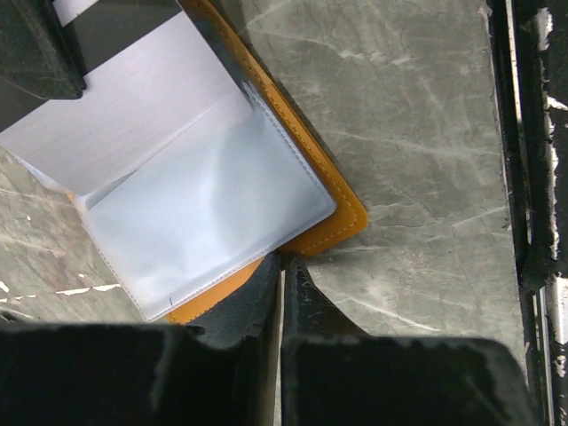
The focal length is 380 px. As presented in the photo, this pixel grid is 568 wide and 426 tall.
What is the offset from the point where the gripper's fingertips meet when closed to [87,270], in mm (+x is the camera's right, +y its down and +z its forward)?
(-98, 10, 43)

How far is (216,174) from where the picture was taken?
134 mm

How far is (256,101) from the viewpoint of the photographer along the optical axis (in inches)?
4.91

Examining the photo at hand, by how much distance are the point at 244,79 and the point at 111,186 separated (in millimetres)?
66

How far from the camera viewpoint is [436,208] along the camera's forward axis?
12.7 cm

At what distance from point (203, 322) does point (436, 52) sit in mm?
95

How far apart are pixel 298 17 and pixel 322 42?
0.010 metres

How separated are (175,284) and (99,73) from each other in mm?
83

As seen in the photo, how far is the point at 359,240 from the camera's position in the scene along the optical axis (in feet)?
0.463

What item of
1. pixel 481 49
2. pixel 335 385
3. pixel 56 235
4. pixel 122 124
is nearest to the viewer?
pixel 335 385

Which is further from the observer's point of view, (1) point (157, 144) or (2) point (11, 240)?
(2) point (11, 240)

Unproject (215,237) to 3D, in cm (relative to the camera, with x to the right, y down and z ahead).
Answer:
(-2.6, 0.9, 14.5)

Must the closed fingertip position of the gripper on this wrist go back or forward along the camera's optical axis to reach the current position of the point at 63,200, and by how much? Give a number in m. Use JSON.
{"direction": "forward", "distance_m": 0.027}

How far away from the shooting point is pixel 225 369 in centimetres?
4.5

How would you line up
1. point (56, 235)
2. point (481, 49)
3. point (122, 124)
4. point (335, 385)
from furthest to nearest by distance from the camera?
1. point (56, 235)
2. point (122, 124)
3. point (481, 49)
4. point (335, 385)

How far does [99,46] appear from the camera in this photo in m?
0.110

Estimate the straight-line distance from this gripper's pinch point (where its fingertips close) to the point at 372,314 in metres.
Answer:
0.042

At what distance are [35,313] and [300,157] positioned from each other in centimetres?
19.1

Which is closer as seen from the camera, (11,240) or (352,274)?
(352,274)

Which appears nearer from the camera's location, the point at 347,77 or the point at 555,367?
the point at 347,77

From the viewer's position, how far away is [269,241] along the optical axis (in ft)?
0.460

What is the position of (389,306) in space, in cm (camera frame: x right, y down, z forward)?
(4.2, 3.7, 15.0)

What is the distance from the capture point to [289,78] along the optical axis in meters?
0.123

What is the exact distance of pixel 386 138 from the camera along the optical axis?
0.401ft

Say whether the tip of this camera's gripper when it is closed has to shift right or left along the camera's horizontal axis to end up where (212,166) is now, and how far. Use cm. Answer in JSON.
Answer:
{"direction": "left", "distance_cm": 2.5}

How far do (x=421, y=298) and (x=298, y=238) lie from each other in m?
0.053

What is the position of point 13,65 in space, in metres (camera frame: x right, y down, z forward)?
(-0.073, -0.040, 0.106)
